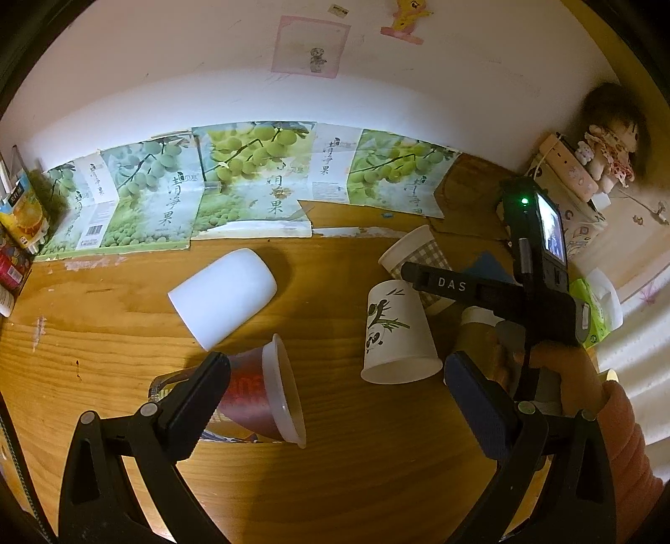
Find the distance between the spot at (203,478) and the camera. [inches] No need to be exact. 6 inches
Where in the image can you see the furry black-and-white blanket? I can't tell, because I don't see any furry black-and-white blanket.
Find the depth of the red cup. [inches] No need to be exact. 6 inches
